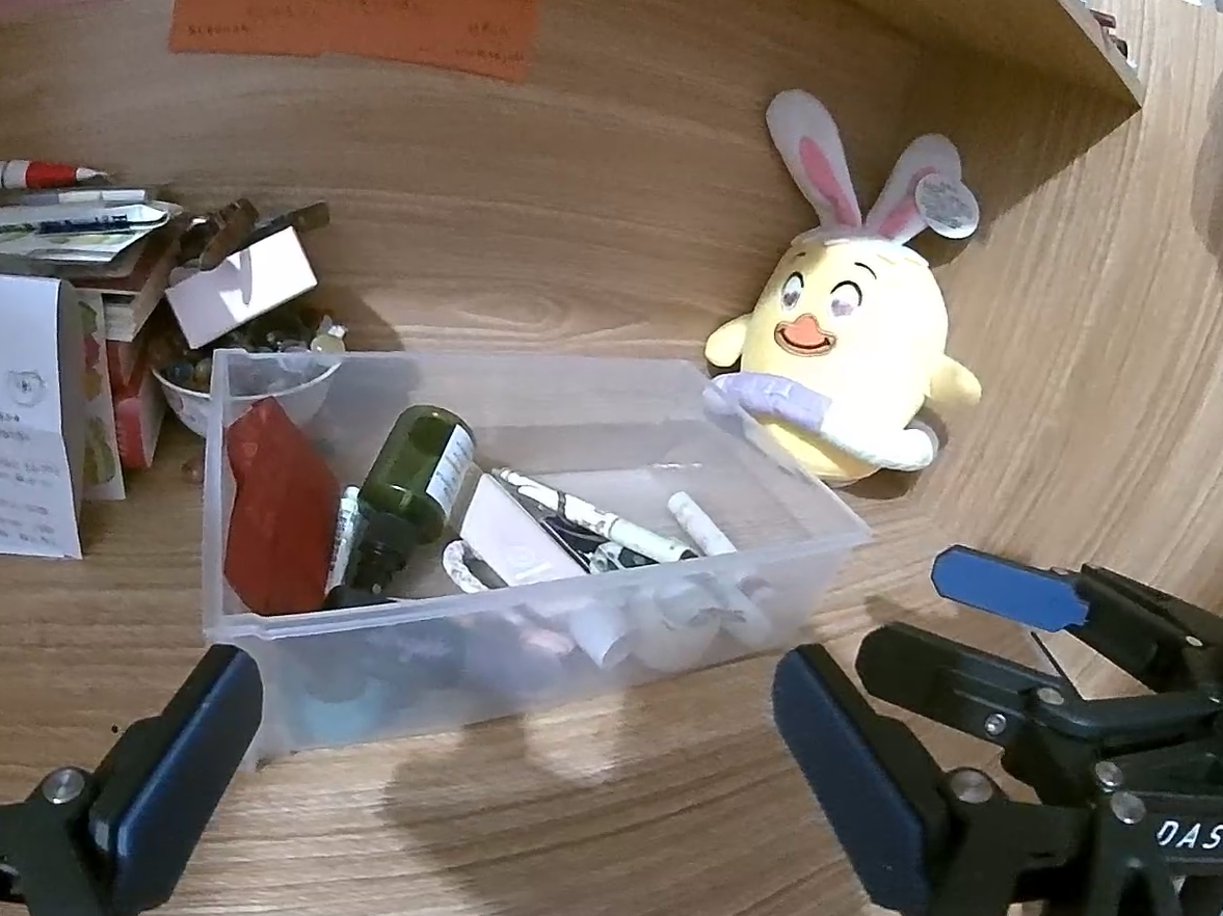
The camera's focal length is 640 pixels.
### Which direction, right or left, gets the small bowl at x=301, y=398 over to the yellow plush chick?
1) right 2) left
1

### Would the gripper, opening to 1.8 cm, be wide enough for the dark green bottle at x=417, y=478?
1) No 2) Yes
1

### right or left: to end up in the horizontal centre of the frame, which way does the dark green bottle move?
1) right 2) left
1

